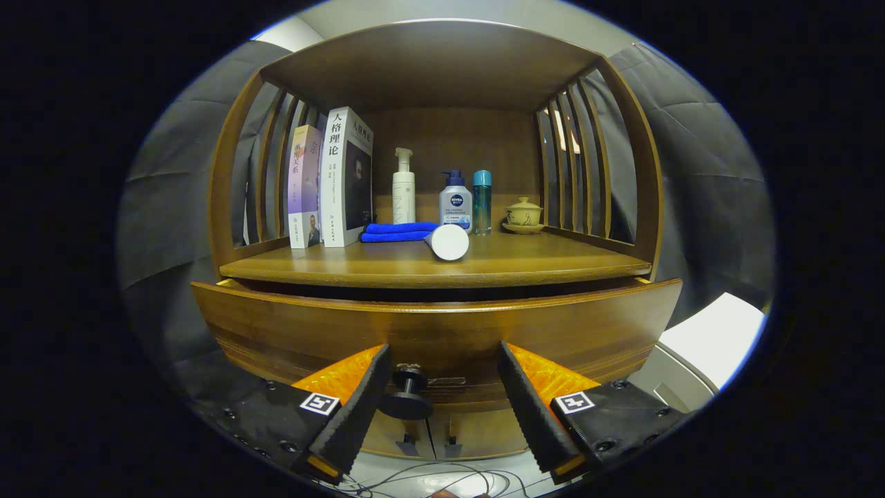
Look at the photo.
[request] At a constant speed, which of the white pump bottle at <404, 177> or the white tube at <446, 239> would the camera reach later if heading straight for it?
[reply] The white pump bottle
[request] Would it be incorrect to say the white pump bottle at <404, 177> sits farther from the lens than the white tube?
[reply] No
